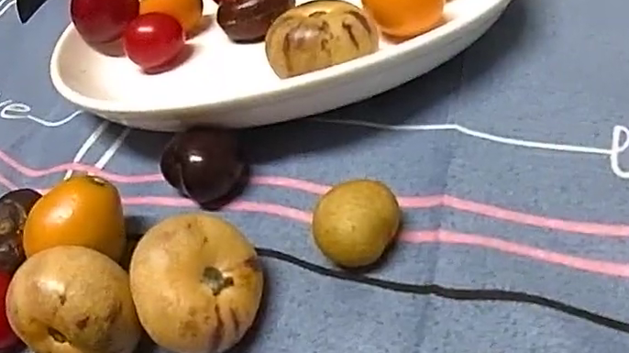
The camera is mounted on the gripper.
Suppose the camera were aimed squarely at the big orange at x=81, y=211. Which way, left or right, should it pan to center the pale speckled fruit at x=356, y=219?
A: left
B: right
B

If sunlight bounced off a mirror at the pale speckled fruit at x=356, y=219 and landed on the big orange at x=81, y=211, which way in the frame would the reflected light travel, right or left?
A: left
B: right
A

